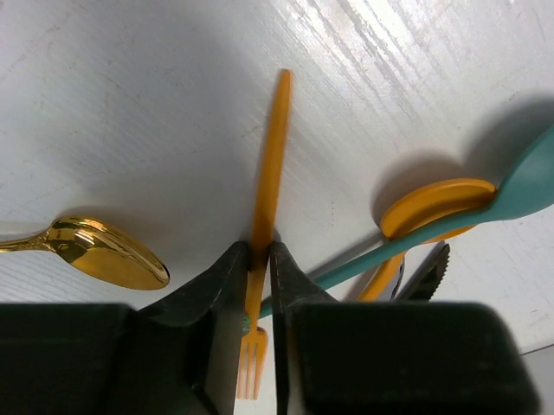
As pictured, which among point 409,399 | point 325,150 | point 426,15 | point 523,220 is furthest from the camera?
point 523,220

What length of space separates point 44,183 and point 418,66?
137mm

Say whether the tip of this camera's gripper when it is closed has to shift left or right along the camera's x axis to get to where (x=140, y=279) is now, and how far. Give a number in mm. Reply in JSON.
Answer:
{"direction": "left", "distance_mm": 45}

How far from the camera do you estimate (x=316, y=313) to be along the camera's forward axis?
0.03 meters

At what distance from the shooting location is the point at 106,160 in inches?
4.73

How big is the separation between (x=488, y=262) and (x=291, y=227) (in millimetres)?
105

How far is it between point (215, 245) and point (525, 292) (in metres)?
0.17

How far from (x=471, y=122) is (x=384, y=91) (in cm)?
3.6

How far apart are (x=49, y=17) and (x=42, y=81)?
0.063ft

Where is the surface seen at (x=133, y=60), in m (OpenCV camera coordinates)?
(-0.041, -0.045, 0.102)

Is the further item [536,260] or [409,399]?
[536,260]

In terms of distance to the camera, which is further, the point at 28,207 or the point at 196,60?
the point at 28,207

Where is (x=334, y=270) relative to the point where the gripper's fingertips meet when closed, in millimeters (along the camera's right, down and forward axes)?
(35, 11, 7)

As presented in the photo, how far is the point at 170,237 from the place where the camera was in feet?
0.47

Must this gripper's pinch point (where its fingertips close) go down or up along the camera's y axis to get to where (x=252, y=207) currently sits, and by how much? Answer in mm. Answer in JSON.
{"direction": "up", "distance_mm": 18}

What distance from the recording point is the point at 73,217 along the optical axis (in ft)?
0.42

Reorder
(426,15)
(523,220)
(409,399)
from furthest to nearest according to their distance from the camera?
(523,220) → (426,15) → (409,399)

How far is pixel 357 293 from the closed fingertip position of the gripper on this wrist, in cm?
6.1

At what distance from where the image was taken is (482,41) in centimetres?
10.5

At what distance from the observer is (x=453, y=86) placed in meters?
0.11

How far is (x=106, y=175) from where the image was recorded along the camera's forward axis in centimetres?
12.3

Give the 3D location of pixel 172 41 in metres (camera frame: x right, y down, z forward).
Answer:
(-0.029, -0.050, 0.100)

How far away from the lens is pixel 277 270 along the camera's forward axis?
0.351 ft

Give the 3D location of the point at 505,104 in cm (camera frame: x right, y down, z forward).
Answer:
(8.3, -3.8, 11.8)

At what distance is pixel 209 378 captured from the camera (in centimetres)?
6.7

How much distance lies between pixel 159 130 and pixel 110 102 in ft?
0.06
